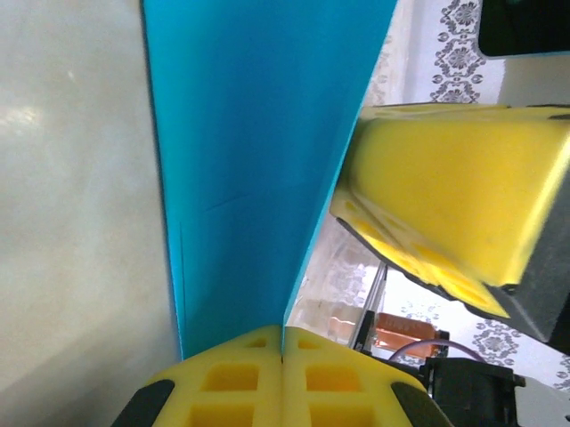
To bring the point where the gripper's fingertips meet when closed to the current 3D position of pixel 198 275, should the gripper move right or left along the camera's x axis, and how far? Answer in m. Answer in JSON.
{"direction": "left", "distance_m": 0.018}

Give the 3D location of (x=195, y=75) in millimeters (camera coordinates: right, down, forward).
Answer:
(-15, -25, 62)

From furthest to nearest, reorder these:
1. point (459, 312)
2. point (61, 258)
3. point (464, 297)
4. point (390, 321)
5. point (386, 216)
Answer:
point (459, 312) → point (390, 321) → point (464, 297) → point (386, 216) → point (61, 258)

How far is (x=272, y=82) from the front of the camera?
0.062m

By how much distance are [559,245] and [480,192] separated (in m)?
0.025

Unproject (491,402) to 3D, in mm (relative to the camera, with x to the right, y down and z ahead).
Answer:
(189, 166, 309)

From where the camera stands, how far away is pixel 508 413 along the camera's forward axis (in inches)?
11.90

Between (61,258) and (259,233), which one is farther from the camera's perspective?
(259,233)

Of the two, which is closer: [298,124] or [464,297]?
[298,124]

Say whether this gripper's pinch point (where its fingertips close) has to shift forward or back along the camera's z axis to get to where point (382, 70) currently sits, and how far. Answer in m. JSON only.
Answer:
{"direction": "forward", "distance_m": 0.219}

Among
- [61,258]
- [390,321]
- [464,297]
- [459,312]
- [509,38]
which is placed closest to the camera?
[61,258]

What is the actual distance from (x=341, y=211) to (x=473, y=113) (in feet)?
0.120

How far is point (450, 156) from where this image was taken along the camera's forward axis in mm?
65

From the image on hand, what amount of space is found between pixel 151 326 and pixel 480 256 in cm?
6.6

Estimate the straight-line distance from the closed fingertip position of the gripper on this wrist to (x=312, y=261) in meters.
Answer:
0.086

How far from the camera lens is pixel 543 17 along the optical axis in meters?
0.113

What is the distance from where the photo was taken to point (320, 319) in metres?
0.214

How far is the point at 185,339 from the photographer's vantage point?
8.0 centimetres

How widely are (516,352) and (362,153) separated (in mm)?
727

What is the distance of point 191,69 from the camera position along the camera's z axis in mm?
61

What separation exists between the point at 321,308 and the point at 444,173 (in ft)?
0.515

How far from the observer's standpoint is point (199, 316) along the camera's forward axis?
0.259ft

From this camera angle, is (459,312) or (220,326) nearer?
(220,326)

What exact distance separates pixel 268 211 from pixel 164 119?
0.026 meters

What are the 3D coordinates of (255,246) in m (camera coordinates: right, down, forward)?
(-0.005, 0.006, 0.073)

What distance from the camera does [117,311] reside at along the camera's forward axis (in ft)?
0.205

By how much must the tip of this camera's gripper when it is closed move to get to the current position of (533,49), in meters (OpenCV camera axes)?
(0.086, -0.091, 0.024)
